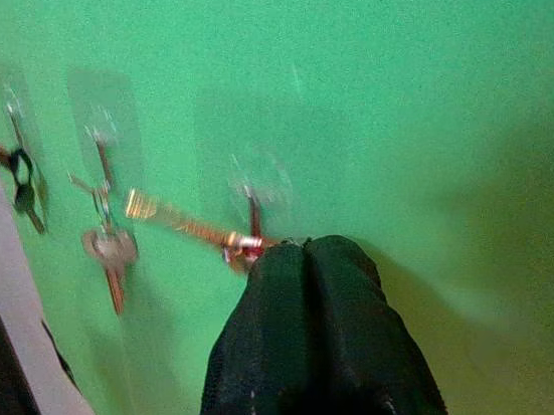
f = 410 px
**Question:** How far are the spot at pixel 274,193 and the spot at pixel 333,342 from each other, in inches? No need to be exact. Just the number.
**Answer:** 2

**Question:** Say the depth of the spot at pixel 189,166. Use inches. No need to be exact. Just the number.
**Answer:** 5

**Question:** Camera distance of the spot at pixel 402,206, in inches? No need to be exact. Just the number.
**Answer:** 4

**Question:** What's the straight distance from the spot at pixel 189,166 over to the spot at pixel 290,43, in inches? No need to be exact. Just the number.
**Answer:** 2

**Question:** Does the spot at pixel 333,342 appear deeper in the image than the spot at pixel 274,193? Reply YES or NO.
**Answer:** NO

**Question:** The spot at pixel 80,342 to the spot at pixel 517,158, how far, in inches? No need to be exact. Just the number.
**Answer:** 13

